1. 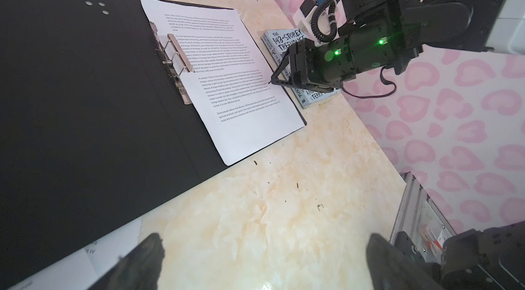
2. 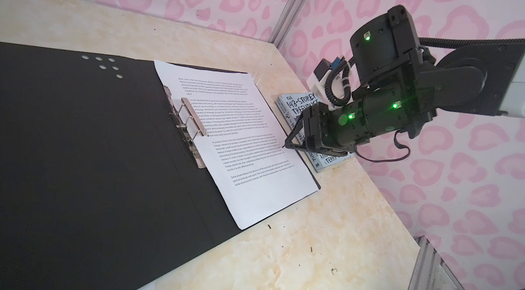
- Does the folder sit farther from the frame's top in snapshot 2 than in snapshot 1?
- Yes
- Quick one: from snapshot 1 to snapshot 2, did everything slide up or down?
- Down
